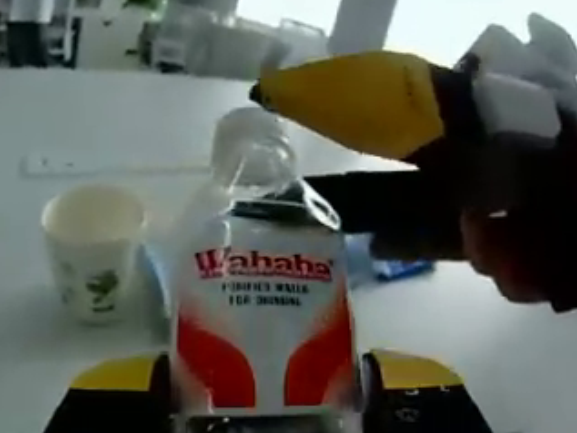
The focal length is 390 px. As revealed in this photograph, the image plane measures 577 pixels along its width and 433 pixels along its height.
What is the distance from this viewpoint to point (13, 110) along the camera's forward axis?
1.719 feet

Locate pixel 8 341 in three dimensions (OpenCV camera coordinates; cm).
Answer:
(-19.0, 9.1, 20.5)

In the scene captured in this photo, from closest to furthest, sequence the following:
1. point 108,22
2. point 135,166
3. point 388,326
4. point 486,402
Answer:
point 486,402 → point 388,326 → point 135,166 → point 108,22

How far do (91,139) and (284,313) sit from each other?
0.52 meters

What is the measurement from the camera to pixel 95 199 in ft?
0.84

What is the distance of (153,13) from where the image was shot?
2.85 m

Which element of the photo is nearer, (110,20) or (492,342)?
(492,342)

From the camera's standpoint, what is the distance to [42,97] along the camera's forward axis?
0.61 m

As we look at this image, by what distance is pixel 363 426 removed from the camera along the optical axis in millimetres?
88

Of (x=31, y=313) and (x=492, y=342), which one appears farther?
(x=492, y=342)

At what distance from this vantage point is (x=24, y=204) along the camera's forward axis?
334 millimetres

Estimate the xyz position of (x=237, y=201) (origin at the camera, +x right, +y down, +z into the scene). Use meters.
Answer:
(-0.015, -0.004, 0.111)

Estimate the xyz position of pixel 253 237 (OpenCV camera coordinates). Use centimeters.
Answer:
(-0.9, 0.6, 10.2)

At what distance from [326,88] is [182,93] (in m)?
0.84

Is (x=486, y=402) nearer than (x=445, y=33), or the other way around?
(x=486, y=402)

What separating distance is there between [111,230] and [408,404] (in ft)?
0.77

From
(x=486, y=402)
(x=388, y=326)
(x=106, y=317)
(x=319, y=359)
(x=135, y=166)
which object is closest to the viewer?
(x=319, y=359)

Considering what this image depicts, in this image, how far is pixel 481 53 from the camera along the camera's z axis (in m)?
0.17

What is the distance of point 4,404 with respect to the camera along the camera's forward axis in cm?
16.7

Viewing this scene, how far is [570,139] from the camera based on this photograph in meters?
0.12

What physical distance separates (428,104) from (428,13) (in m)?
2.78

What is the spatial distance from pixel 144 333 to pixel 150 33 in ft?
10.32
